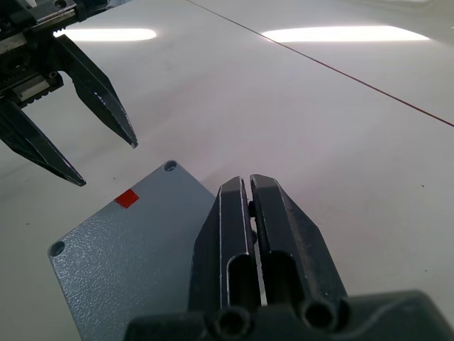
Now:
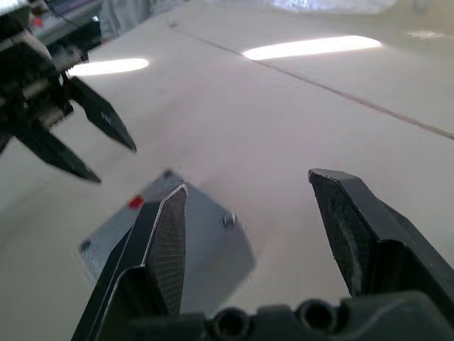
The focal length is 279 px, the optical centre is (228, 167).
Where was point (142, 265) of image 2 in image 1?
on the gripper
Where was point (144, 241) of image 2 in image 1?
on the gripper
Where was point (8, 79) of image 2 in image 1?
out of view
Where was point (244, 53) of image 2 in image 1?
[266, 34]
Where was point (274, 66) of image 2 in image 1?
[300, 52]
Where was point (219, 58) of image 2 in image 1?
[236, 37]
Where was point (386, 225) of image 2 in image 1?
on the gripper
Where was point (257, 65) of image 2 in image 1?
[281, 49]
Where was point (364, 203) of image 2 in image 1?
on the gripper
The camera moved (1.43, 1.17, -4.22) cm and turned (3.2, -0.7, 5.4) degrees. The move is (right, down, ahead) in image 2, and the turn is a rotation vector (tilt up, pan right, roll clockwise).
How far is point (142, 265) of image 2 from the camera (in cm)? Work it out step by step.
Same point in image 1: it moves with the camera, so can't triangulate
Depth ≈ 6.2 cm
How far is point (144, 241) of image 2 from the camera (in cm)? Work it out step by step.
Same point in image 1: it moves with the camera, so can't triangulate
Depth ≈ 6.7 cm
